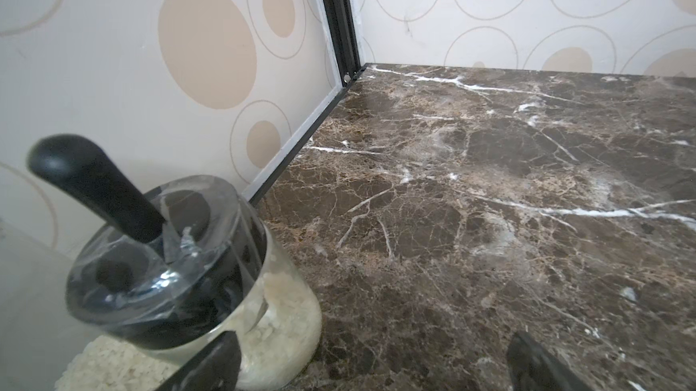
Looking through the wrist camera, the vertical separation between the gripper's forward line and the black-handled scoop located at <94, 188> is five centimetres up.
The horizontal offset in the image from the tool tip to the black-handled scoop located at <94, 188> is eight centimetres left.
